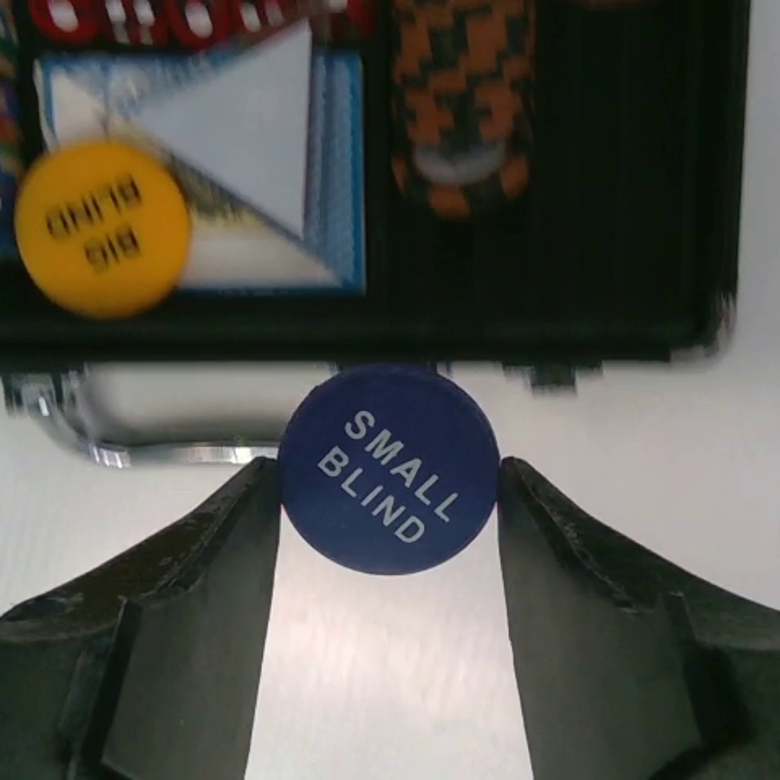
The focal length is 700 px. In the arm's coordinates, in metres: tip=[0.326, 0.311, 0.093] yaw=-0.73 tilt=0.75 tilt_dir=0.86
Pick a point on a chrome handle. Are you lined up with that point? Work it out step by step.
Chrome handle: at (44, 397)
Where the gripper would land, going straight down: (390, 469)
Error right in the picture: about -0.104 m
Error up in the picture: about 0.007 m
Picture right, in the arm's axes = (cos(yaw), sin(yaw)) = (cos(-0.73), sin(-0.73)) = (0.745, -0.667)
Picture up, in the arm's axes = (-sin(yaw), cos(yaw)) = (0.667, 0.745)
Move = error right * picture right + error up * picture up = -0.104 * (0.745, -0.667) + 0.007 * (0.667, 0.745) = (-0.073, 0.075) m
Goal = tip + move = (0.326, 0.311) + (-0.073, 0.075) = (0.253, 0.386) m
Distance to move = sqrt((-0.073)^2 + 0.075^2) = 0.105 m
Lined up (within 0.02 m)? 0.105 >= 0.02, so no
